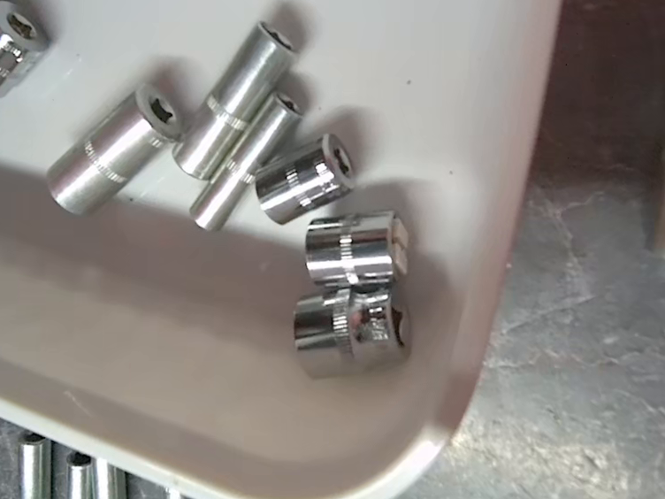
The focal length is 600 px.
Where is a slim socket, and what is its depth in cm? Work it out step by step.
Pixel: (278, 118)
Edge pixels: (199, 226), (290, 101)
Size in pixels = sqrt((290 - 199)^2 + (226 - 101)^2) = 155 px
True size ≈ 5.0 cm
Depth = focal length * true size / size in pixels = 600 * 5.0 / 155 = 19.4 cm
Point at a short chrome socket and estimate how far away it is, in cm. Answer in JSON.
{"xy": [6, 40], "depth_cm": 20.6}
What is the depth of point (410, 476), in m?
0.126
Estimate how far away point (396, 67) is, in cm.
17.5
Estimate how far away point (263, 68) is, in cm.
17.7
